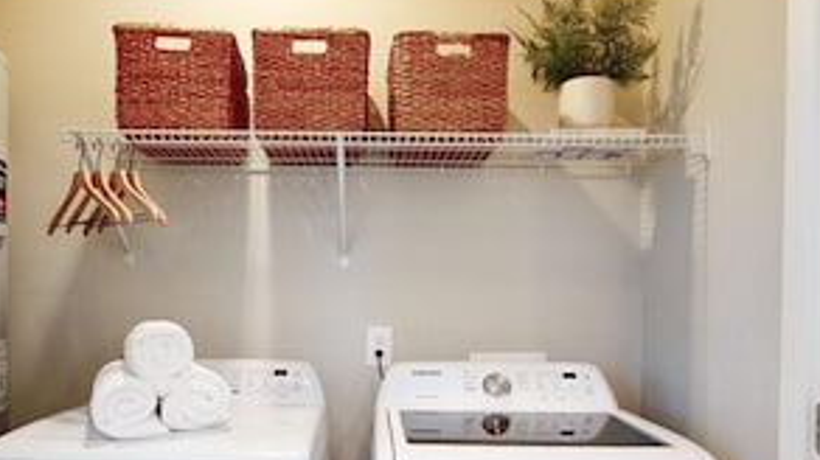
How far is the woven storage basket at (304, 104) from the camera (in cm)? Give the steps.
Opposite edges: (311, 28), (311, 164)
Real size ≈ 34.3 cm
Apparent size = 164 - 28 = 136 px
Focal length ≈ 740 px
Distance = focal length * real size / apparent size = 740 * 34.3 / 136 = 186.6 cm
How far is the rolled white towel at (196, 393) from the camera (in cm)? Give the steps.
Opposite edges: (160, 398), (233, 398)
Real size ≈ 15.7 cm
Apparent size = 233 - 160 = 73 px
Distance = focal length * real size / apparent size = 740 * 15.7 / 73 = 159.2 cm
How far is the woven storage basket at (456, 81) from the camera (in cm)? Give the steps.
Opposite edges: (387, 81), (508, 81)
Real size ≈ 30.4 cm
Apparent size = 508 - 387 = 121 px
Distance = focal length * real size / apparent size = 740 * 30.4 / 121 = 185.9 cm
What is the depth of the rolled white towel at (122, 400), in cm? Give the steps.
Opposite edges: (121, 360), (121, 439)
Real size ≈ 16.5 cm
Apparent size = 439 - 360 = 79 px
Distance = focal length * real size / apparent size = 740 * 16.5 / 79 = 154.6 cm
